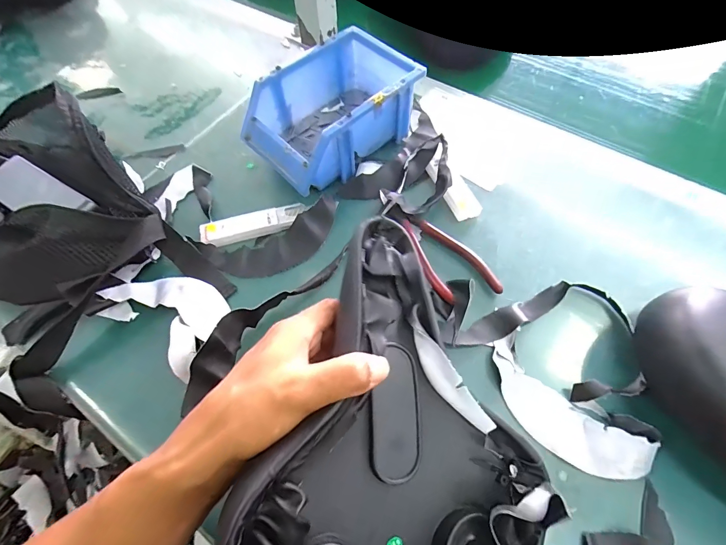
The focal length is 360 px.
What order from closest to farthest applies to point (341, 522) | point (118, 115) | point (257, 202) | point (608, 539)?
point (341, 522) < point (608, 539) < point (257, 202) < point (118, 115)

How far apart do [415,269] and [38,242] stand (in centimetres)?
32.6

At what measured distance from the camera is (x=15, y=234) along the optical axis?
0.316 metres

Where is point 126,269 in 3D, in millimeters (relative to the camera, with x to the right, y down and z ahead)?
(-228, -3, 352)

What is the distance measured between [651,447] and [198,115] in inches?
23.16

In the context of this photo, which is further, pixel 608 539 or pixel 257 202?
pixel 257 202

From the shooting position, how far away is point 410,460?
213 mm

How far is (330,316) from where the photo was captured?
0.239 meters

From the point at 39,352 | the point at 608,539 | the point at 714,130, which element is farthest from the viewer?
the point at 714,130

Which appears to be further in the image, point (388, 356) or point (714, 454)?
point (714, 454)

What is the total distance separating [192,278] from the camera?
362mm

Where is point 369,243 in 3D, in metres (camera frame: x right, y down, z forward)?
(0.004, -0.019, 0.240)

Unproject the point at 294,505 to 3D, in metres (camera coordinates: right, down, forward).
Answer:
(-0.032, 0.107, 0.168)

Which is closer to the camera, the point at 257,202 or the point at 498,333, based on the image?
the point at 498,333

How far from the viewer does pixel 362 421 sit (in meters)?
0.208

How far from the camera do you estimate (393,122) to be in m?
0.414

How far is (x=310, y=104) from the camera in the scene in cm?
45.3

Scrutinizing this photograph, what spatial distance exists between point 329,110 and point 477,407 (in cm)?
39.5

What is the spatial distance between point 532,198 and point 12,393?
520 mm

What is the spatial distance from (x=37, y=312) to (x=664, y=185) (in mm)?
648

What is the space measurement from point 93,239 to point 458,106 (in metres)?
0.437

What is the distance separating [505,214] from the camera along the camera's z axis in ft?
1.255

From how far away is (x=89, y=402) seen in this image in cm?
31.0
